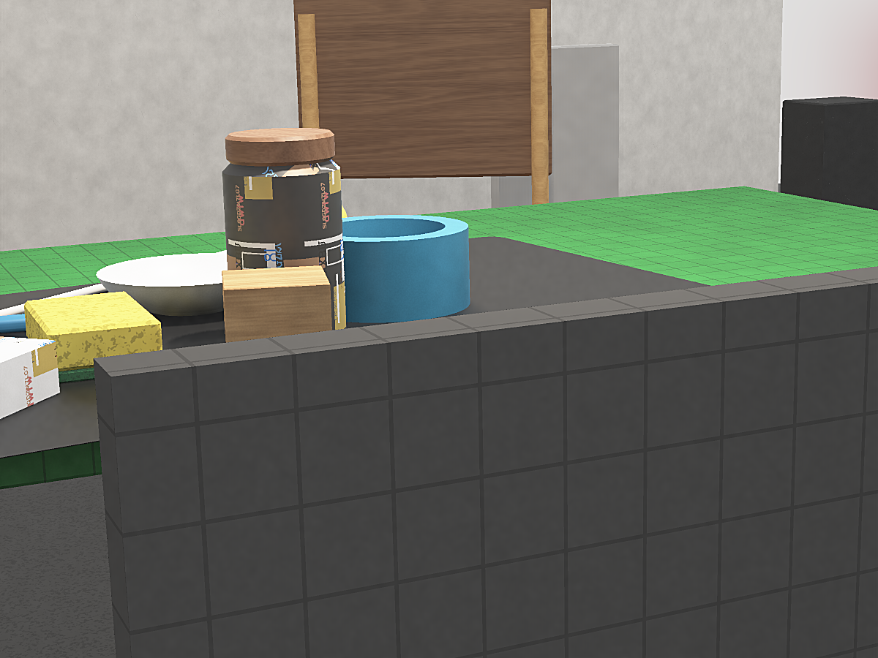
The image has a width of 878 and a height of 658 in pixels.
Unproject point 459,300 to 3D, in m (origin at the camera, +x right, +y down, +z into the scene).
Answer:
(0.013, -0.017, 0.908)

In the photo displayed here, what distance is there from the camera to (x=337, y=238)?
2.679ft

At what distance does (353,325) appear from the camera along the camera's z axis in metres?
0.877

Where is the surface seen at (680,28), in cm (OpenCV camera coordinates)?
(87.9, -109.8, 552.1)

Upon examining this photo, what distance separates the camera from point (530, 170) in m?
2.513

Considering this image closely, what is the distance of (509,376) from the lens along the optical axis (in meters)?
0.385

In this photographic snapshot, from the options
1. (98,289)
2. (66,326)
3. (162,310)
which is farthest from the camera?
(98,289)

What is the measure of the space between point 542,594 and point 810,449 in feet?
0.295

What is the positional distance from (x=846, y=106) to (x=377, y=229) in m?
3.136

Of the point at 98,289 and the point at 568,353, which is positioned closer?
the point at 568,353

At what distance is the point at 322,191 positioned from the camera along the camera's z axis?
80.0 cm

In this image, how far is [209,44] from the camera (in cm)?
422.6

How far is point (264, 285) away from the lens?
0.733 meters

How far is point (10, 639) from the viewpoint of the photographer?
2.073 m

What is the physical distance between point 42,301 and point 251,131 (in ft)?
0.484

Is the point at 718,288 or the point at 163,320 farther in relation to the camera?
the point at 163,320

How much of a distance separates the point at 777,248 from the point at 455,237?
30.9 cm
